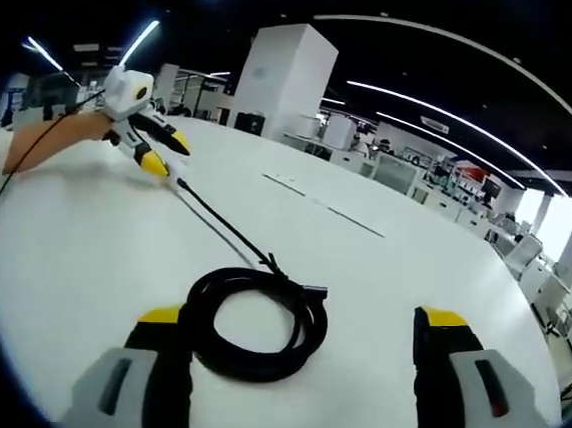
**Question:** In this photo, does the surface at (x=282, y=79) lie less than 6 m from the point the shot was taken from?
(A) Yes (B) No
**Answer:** A

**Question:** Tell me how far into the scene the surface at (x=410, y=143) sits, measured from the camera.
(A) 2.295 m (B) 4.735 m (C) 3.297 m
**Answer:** B

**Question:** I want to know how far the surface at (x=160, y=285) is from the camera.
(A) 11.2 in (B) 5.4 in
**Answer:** B

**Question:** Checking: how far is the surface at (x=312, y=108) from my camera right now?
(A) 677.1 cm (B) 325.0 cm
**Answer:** B

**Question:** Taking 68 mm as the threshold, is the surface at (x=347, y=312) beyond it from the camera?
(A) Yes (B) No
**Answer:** A

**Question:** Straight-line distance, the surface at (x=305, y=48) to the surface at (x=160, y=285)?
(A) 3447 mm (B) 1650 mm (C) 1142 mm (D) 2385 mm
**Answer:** A

